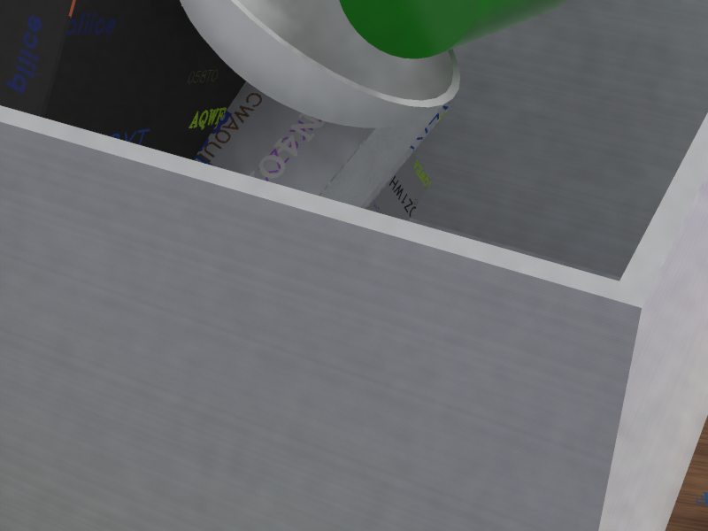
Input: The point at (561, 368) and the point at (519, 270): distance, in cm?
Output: 2.1 cm
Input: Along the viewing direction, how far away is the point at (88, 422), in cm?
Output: 29.2 cm
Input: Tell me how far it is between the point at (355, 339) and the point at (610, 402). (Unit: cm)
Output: 5.2 cm
